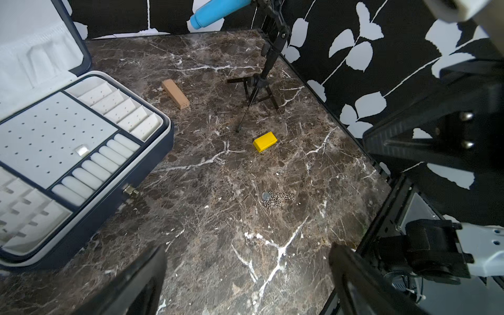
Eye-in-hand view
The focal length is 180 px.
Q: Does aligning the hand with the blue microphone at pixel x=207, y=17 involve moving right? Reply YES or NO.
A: NO
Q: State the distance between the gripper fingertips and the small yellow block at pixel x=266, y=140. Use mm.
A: 351 millimeters
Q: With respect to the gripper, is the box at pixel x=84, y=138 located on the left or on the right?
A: left
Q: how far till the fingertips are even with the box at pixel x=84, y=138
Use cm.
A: 16.4 centimeters
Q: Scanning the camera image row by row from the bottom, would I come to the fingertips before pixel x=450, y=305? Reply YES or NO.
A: NO
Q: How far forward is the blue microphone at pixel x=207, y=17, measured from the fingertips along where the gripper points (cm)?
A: 35.9 centimeters
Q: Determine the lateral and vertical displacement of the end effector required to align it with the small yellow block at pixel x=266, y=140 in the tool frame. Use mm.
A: right by 48 millimeters / down by 83 millimeters
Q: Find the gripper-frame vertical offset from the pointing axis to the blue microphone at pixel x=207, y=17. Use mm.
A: up by 153 millimeters
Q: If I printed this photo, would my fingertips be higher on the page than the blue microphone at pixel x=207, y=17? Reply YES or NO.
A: NO
